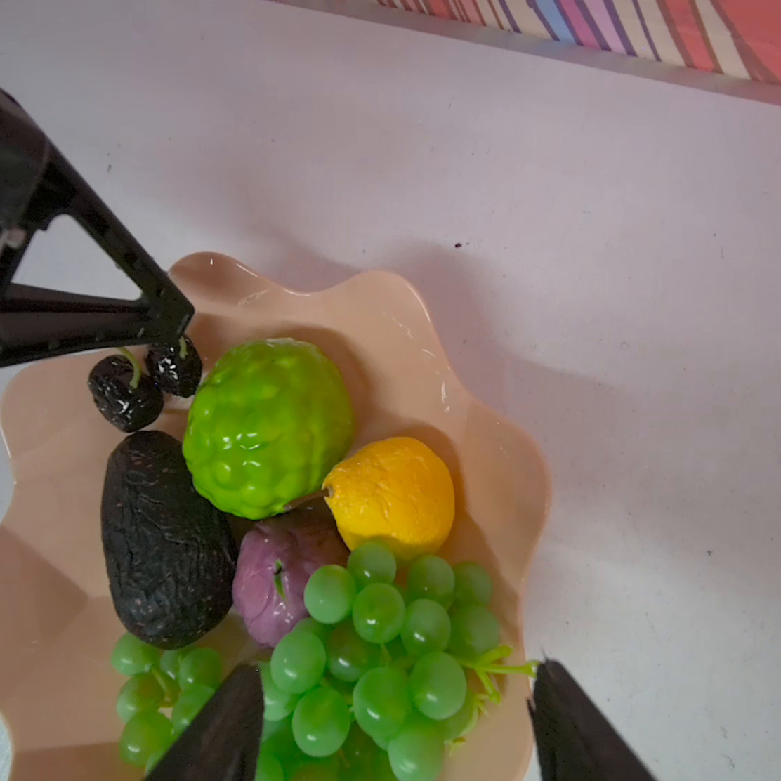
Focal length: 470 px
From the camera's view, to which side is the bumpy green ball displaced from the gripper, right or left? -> Left
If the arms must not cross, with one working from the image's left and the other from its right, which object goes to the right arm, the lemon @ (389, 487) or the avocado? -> The lemon
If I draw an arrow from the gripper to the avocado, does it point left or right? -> Left
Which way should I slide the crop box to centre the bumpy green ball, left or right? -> Left
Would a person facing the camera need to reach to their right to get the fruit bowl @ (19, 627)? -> Yes
